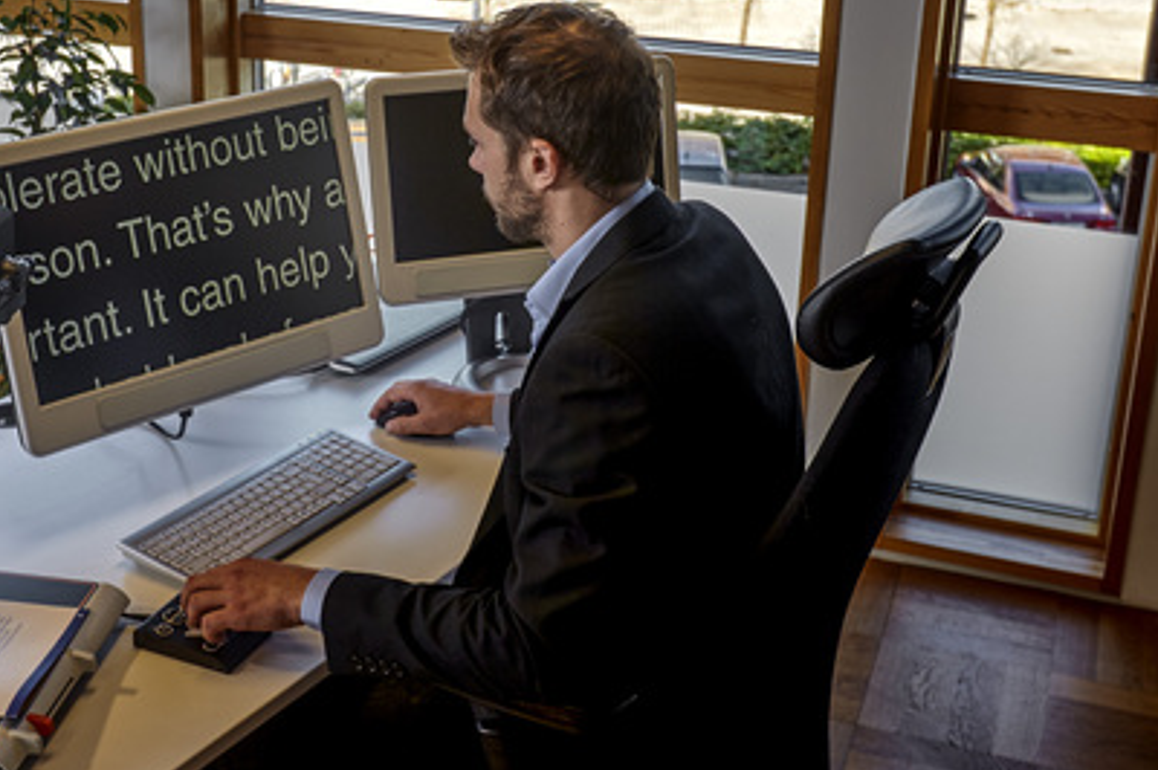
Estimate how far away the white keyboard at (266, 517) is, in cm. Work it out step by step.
Edges: (151, 573), (390, 453)
Actual span: about 34.3 cm
Span in the image = sqrt((390 - 151)^2 + (573 - 453)^2) = 267 px
Focal length: about 1610 px
Depth = focal length * actual span / span in the image = 1610 * 34.3 / 267 = 206.8 cm
